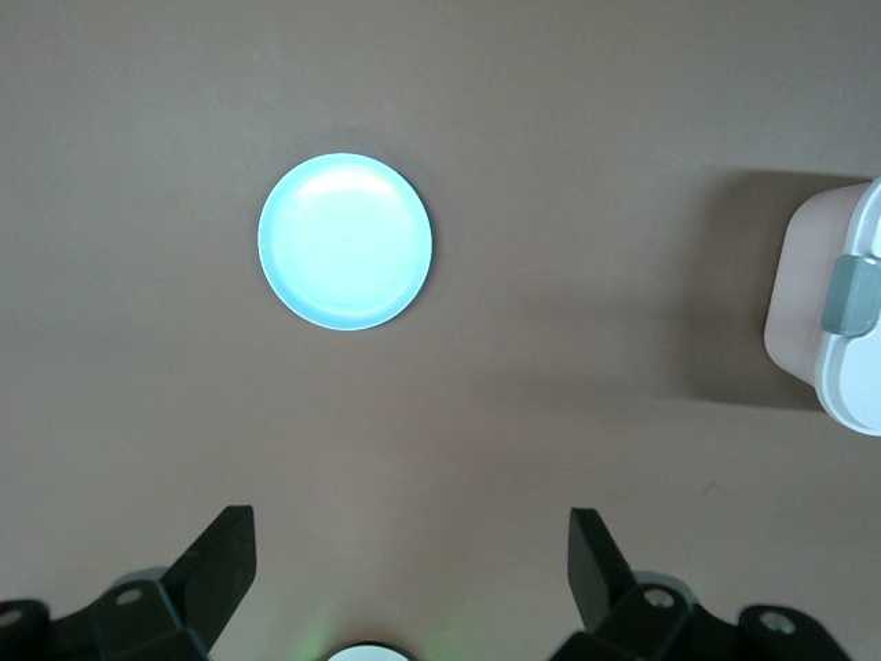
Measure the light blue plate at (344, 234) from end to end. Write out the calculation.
True size ≈ 18.8 cm
Opposite edges: (282, 179), (408, 305)
Size in the image = √((408 − 282)² + (305 − 179)²) = 178 px
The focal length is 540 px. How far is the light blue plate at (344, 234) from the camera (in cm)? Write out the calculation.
Depth = focal length × true size / size in the image = 540 × 18.8 / 178 = 57.0 cm
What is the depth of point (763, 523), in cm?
64.1
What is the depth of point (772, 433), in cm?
61.7
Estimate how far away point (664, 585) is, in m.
0.109
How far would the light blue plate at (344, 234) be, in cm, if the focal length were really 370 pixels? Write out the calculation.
Depth = focal length × true size / size in the image = 370 × 18.8 / 178 = 39.1 cm
